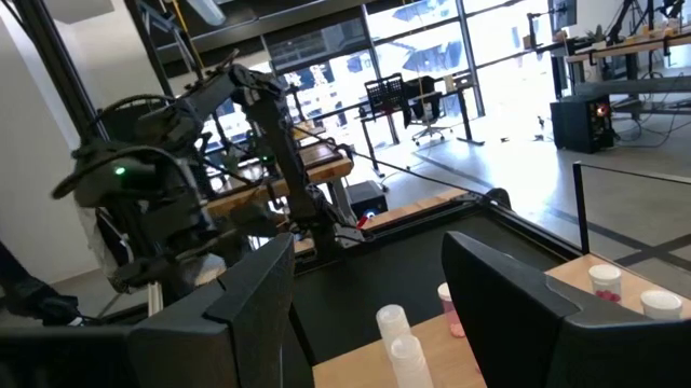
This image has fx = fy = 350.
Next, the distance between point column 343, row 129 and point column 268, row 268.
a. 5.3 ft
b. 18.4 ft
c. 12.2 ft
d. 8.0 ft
c. 12.2 ft
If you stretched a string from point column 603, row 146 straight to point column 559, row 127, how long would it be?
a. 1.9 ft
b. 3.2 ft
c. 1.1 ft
c. 1.1 ft
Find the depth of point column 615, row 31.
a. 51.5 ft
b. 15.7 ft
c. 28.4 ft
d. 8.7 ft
d. 8.7 ft
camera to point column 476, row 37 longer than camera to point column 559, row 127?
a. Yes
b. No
a. Yes
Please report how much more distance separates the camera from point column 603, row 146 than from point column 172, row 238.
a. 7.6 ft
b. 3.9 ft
a. 7.6 ft
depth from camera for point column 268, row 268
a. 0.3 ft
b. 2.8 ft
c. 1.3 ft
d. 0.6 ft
a. 0.3 ft
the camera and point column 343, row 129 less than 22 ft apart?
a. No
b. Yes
b. Yes
